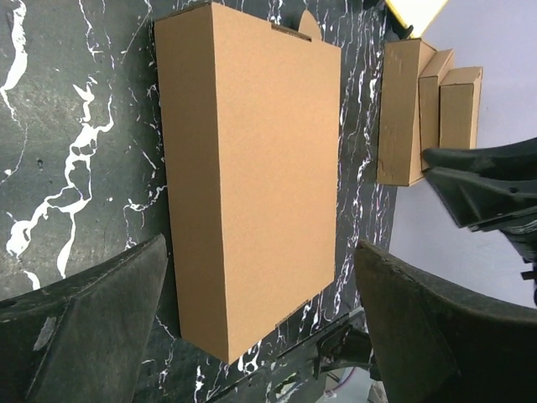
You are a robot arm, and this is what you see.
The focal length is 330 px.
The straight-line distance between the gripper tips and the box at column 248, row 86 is 13 cm.
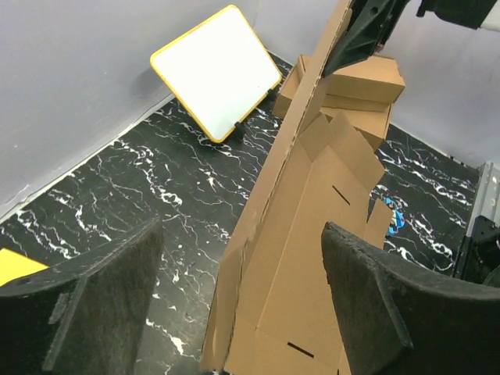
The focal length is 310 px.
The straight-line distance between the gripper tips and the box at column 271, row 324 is 28 cm.
